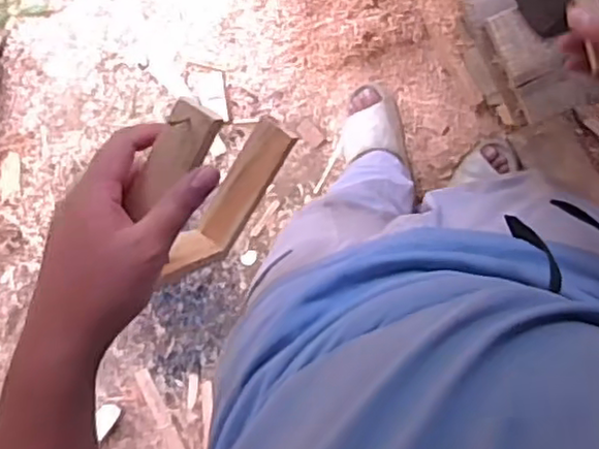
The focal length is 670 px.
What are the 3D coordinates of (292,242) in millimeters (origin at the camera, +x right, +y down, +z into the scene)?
(-2, 15, 735)

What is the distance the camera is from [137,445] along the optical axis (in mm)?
1527

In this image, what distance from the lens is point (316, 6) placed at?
1323mm

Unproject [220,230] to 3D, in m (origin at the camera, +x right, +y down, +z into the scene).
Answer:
(-0.065, 0.002, 0.623)

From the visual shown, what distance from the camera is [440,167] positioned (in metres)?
1.370

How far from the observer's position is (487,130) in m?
1.300

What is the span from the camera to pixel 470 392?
333 mm

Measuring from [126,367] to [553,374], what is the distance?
4.239ft

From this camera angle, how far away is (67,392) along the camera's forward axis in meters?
0.448

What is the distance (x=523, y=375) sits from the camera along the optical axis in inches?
13.33

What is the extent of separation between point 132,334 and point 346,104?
65.0 centimetres

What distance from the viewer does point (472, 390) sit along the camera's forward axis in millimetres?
334

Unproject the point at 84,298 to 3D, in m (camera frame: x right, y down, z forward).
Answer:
(-0.124, 0.041, 0.444)

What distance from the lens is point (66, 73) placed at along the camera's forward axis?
1.567m

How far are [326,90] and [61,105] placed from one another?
1.900ft
